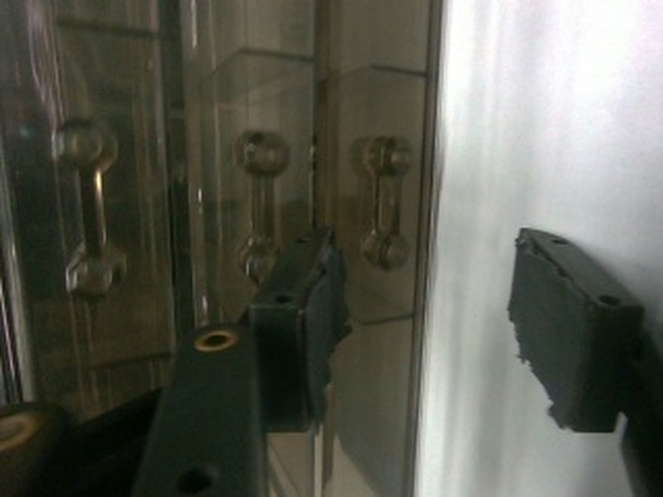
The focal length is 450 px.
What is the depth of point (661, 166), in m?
0.075
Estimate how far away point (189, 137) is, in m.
0.097
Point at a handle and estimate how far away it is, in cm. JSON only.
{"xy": [386, 156], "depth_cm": 12.1}
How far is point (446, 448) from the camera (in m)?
0.134
